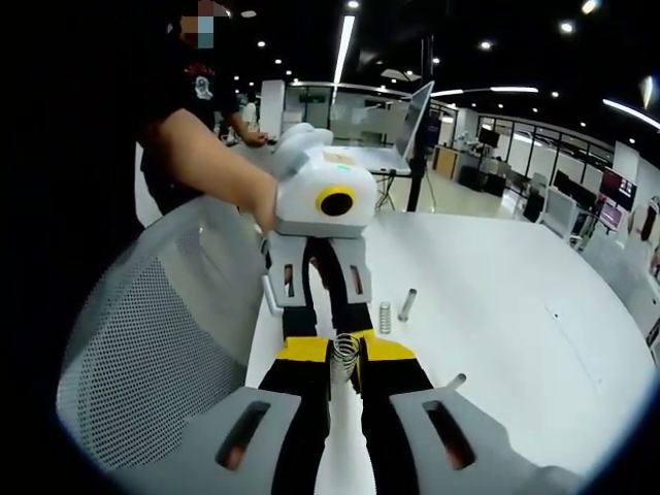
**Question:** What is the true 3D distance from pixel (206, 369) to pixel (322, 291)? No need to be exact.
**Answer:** That's roughly 0.22 m.

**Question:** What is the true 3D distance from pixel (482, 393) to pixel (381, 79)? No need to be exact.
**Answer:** That's roughly 6.41 m.

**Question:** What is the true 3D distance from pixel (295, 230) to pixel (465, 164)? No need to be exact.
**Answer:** That's roughly 5.50 m.

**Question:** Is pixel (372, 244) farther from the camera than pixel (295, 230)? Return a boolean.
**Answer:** True

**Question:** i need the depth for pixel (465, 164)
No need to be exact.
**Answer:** Roughly 4.34 m from the viewpoint.

